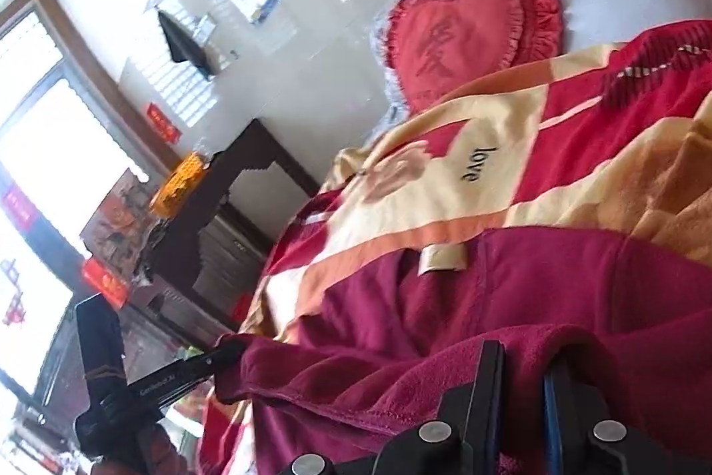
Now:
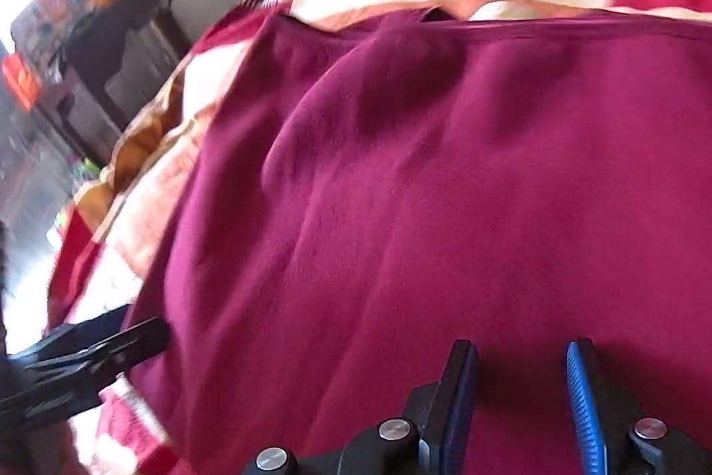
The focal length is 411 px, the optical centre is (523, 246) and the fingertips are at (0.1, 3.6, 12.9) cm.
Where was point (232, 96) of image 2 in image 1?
[307, 327]
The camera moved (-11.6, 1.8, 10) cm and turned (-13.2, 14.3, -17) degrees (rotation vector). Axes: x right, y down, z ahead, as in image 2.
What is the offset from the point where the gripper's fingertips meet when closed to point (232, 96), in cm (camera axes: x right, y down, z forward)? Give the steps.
Match in image 1: (307, 327)
Lens distortion: too large to triangulate
Depth: about 19.3 cm
Right of the camera: about -17.9 cm
Down from the camera: about -9.2 cm
From the fingertips = (right, down, depth) - fingertips = (-17.9, -9.2, 19.3) - (0.1, 3.6, 12.9) = (-18.0, -12.8, 6.4) cm
Is that point where the fingertips would close? no
